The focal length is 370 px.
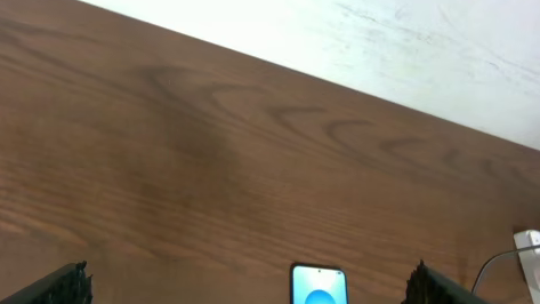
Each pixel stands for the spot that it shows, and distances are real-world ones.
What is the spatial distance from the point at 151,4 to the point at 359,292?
1.640 feet

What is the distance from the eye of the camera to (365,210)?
55.3 cm

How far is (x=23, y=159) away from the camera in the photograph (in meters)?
0.405

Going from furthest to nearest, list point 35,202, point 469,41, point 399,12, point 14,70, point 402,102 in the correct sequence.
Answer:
point 402,102 → point 469,41 → point 399,12 → point 14,70 → point 35,202

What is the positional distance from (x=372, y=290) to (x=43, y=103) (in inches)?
19.05

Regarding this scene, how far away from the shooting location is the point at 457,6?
1.720 ft

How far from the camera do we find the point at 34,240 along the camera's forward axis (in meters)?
0.371

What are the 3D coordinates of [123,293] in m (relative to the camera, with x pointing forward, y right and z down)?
(0.380, -0.154, 0.148)

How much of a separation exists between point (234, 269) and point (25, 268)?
21.9 cm

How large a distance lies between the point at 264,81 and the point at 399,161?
0.854 feet

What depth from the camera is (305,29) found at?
571mm

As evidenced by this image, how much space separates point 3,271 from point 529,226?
0.792m

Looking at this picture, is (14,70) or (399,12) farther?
(399,12)

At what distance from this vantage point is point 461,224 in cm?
61.5

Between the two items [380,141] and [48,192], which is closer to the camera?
[48,192]

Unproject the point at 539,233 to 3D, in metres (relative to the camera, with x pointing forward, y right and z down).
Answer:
(0.625, 0.442, 0.134)

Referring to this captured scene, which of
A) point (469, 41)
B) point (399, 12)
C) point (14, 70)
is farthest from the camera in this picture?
point (469, 41)

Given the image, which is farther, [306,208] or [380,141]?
[380,141]

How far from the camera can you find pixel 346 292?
0.472 meters

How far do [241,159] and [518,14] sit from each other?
436 mm

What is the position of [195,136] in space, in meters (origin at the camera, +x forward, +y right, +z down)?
(0.504, -0.102, -0.021)

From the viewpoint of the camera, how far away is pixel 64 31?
504mm

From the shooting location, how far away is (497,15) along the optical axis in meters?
0.534
